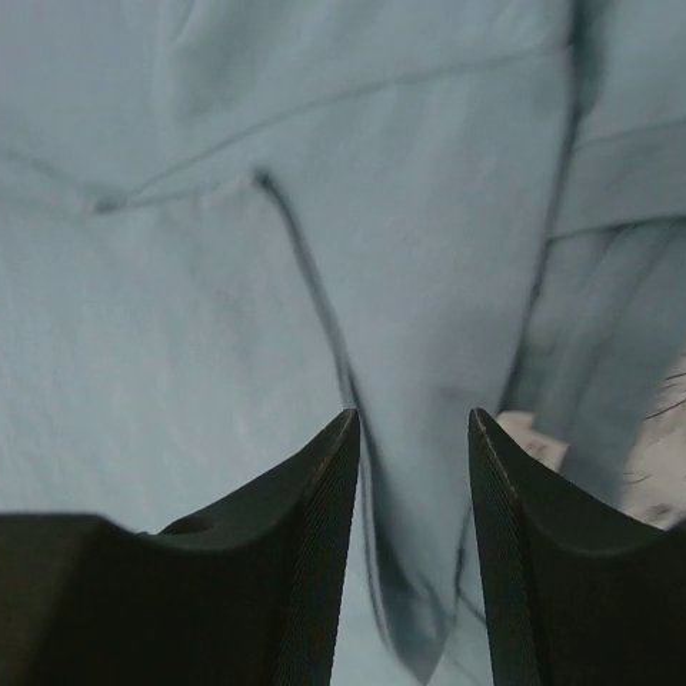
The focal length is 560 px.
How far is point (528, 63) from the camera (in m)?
0.15
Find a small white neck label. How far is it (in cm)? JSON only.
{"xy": [546, 449], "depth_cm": 16.3}
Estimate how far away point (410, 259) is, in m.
0.18
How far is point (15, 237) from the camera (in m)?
0.35
